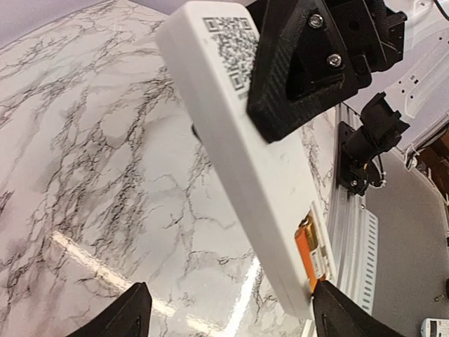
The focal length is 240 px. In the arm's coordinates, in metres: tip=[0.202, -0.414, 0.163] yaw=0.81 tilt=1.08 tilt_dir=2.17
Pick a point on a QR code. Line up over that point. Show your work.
QR code: pixel (234, 36)
Spot straight below the gripper: (177, 308)
Error right in the picture ≈ -0.025 m, after correcting for the viewing angle (in raw pixels, the point is right of the landing spot)
Error up in the picture ≈ 0.063 m
Picture right, in the arm's axes = (cos(yaw), sin(yaw)) = (cos(0.81), sin(0.81)) = (0.689, 0.724)
Picture up, in the arm's axes = (-sin(yaw), cos(yaw)) = (-0.724, 0.689)
Move = error right * picture right + error up * picture up = -0.025 * (0.689, 0.724) + 0.063 * (-0.724, 0.689) = (-0.063, 0.025) m
New position = tip + move = (0.202, -0.414) + (-0.063, 0.025) = (0.139, -0.389) m
Length of the move = sqrt((-0.063)^2 + 0.025^2) = 0.068 m
Lined up before moving (within 0.02 m)? 0.068 >= 0.02, so no
